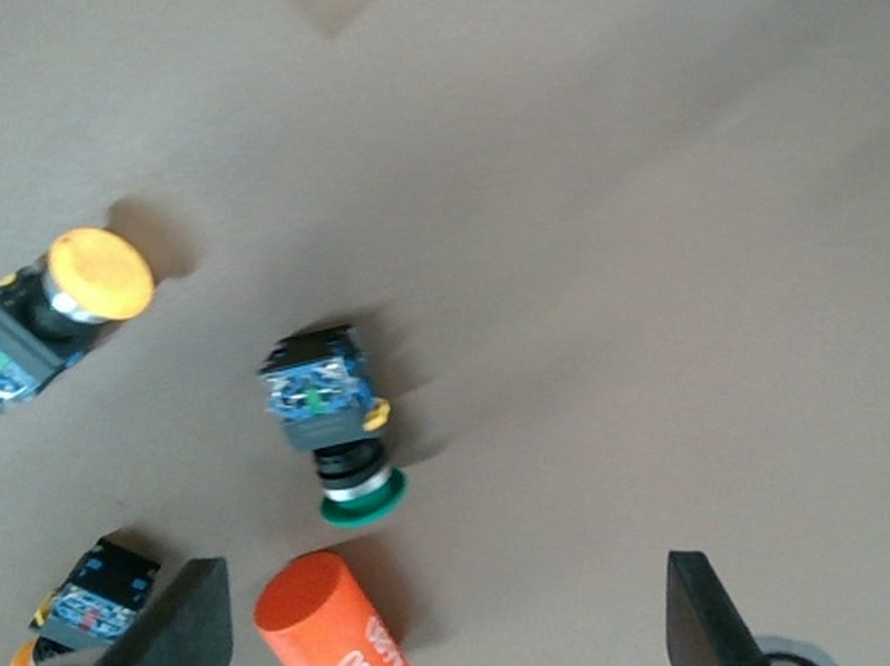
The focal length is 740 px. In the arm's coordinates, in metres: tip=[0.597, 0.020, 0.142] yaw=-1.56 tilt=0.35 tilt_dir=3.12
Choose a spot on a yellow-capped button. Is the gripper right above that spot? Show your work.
Yellow-capped button: pixel (52, 312)
Where the gripper would land: (476, 289)
Gap right in the image ≈ -0.155 m
Gap up in the image ≈ 0.007 m (as if seen from straight overhead; perspective puts the point's pixel below the landing spot)
Image right, in the arm's axes = (cos(yaw), sin(yaw)) = (cos(-1.56), sin(-1.56)) = (0.011, -1.000)
Image up, in the arm's axes = (-sin(yaw), cos(yaw)) = (1.000, 0.011)
Move = gap right * image right + gap up * image up = -0.155 * (0.011, -1.000) + 0.007 * (1.000, 0.011) = (0.005, 0.155) m
Goal = tip + move = (0.597, 0.020) + (0.005, 0.155) = (0.602, 0.175) m
Distance to move = sqrt(0.005^2 + 0.155^2) = 0.155 m
Lined up (within 0.02 m)? 0.155 >= 0.02, so no
